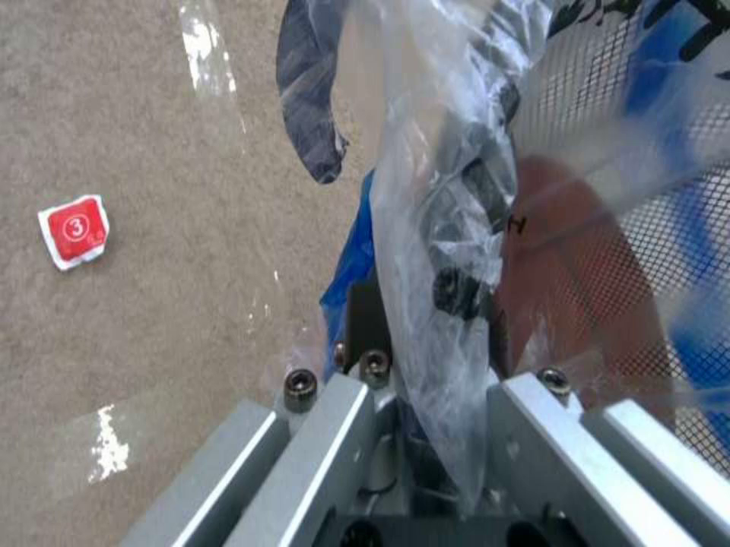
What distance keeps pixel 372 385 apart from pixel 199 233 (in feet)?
1.041

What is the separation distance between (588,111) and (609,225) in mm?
57

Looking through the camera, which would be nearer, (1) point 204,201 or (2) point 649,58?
(2) point 649,58

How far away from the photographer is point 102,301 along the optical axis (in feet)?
1.054

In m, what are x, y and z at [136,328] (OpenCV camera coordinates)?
(-0.202, 0.037, 0.326)

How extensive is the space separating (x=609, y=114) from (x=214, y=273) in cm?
32.6

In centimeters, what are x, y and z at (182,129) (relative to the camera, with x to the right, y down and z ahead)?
(-18.7, -11.0, 37.8)

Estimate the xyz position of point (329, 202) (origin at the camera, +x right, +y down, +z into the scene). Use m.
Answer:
(-0.040, -0.059, 0.421)

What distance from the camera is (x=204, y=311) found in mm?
349

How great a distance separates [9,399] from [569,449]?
385mm

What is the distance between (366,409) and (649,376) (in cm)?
19.6

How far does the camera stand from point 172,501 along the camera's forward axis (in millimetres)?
64

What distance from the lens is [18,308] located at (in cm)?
29.9

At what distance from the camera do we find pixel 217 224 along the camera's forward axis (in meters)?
0.371

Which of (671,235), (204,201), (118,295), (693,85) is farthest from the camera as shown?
(204,201)

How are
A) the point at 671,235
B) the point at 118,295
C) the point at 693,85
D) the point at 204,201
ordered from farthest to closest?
the point at 204,201 > the point at 118,295 > the point at 671,235 > the point at 693,85

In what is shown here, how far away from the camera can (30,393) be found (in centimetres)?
29.0

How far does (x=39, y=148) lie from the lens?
12.95 inches

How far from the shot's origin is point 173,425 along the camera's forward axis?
320mm

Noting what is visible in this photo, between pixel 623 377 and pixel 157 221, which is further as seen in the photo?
pixel 157 221

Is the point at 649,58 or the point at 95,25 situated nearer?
the point at 649,58

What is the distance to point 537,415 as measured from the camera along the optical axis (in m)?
0.077

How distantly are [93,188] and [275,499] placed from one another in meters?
0.371
